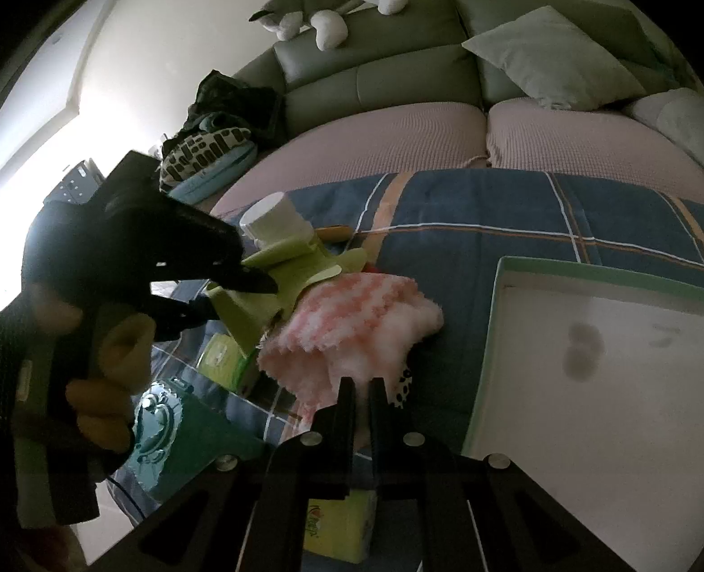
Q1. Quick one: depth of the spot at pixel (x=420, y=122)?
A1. 54.6 centimeters

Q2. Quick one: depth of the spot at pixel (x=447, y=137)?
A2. 46.2 centimeters

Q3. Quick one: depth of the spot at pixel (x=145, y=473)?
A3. 10.3 centimeters

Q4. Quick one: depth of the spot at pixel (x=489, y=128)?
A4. 52.2 centimeters

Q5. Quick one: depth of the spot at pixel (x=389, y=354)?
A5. 14.5 centimeters

